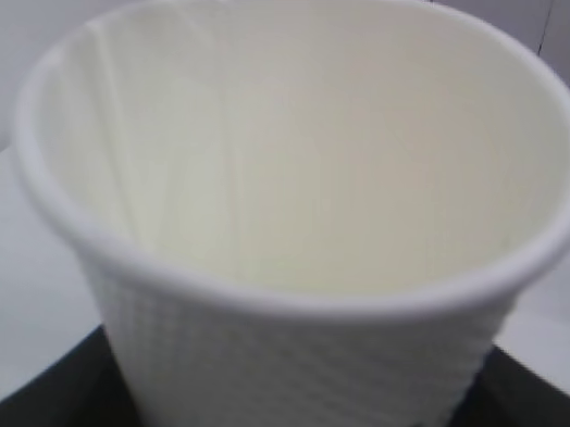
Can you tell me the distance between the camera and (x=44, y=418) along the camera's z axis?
6.9 centimetres

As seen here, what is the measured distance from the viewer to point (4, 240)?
17.42 inches

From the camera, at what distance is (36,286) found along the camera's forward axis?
398mm

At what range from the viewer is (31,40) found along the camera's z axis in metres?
0.580

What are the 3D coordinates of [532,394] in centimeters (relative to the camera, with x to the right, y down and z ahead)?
(3.4, 2.5, 7.6)

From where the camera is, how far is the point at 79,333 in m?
0.359

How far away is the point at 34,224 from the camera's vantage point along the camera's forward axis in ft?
1.516

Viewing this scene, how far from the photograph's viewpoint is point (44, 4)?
1.924 ft

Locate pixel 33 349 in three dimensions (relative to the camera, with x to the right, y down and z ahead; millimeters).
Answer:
(-163, 88, 349)

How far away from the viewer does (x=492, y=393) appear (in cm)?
7.6

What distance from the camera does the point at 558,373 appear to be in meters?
0.327
